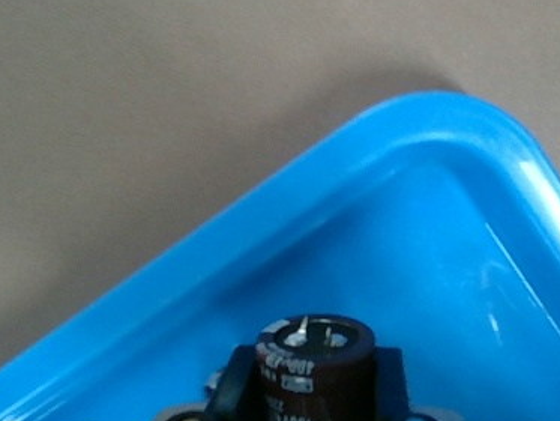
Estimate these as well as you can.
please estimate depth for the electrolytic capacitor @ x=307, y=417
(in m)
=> 0.133 metres
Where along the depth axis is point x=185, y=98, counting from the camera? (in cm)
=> 19.5 centimetres
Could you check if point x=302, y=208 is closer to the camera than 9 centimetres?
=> no
